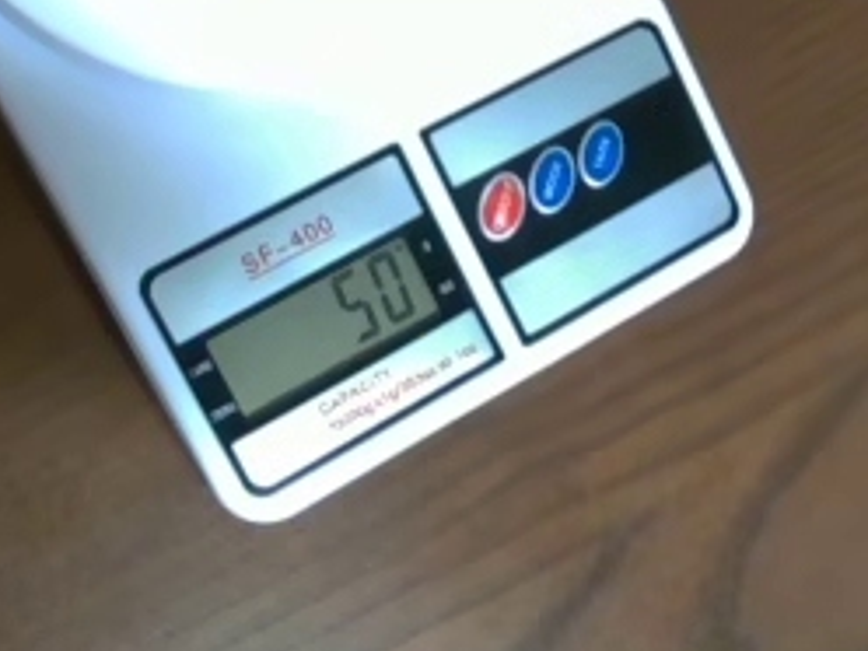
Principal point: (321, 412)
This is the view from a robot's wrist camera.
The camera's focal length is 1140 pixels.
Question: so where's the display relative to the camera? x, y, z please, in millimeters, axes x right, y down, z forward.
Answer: [9, -24, 255]

